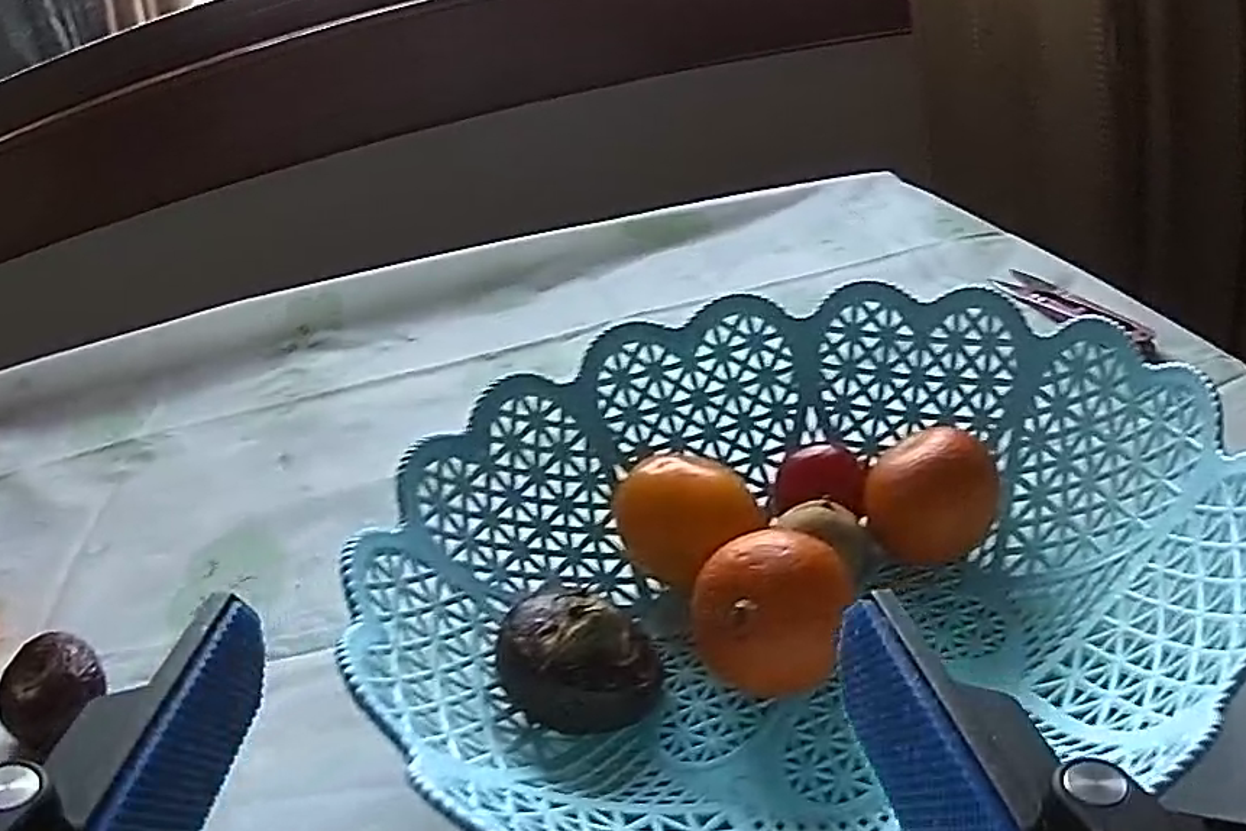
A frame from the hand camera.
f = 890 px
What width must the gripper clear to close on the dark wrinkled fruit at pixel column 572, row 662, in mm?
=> 40 mm
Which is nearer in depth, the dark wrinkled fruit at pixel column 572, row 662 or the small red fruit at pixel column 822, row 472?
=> the dark wrinkled fruit
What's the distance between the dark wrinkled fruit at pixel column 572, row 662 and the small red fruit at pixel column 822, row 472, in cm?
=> 9.7 cm
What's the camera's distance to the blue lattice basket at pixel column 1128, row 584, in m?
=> 0.176 m
